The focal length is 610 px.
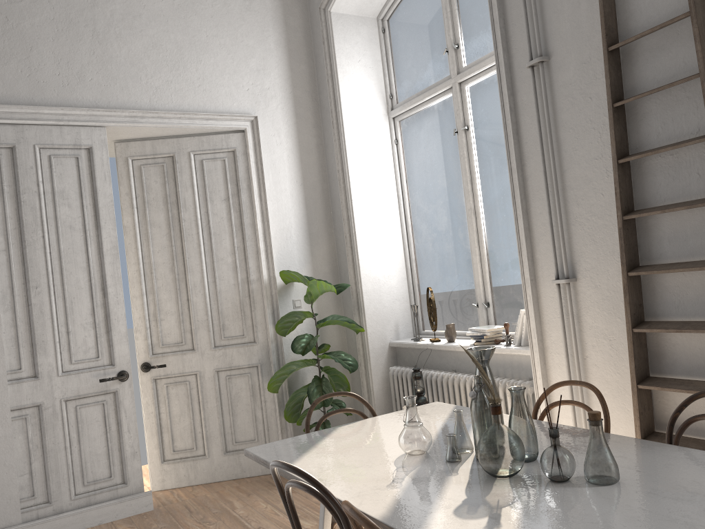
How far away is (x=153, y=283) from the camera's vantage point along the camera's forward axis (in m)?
4.91

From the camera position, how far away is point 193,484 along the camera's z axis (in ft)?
16.0

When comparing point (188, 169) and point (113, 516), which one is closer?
point (113, 516)

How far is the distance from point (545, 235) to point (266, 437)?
2865 mm

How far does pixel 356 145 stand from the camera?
5.11 meters

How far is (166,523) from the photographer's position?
411cm

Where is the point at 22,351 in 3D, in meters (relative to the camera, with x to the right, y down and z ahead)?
(-2.23, 0.55, 4.13)

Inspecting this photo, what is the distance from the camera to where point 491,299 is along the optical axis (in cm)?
444

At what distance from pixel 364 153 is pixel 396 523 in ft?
12.5

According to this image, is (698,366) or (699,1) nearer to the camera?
(699,1)

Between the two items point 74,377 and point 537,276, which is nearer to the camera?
point 537,276

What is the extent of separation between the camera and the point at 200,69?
16.0 feet

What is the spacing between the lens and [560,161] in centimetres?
317

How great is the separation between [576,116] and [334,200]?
257cm

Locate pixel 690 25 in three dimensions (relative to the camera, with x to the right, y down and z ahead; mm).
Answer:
(1403, -1016, 2537)

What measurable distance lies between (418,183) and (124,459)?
3.10 metres

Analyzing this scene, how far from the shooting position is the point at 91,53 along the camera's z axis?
4.46 m

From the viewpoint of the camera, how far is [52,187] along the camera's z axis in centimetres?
431

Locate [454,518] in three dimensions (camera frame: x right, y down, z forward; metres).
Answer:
(0.29, 0.70, 1.72)

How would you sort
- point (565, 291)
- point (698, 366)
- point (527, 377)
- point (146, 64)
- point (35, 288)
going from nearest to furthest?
point (698, 366), point (565, 291), point (527, 377), point (35, 288), point (146, 64)

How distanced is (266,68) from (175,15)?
811 millimetres

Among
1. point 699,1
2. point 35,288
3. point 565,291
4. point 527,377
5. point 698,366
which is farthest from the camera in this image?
point 35,288

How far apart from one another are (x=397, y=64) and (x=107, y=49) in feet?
7.54
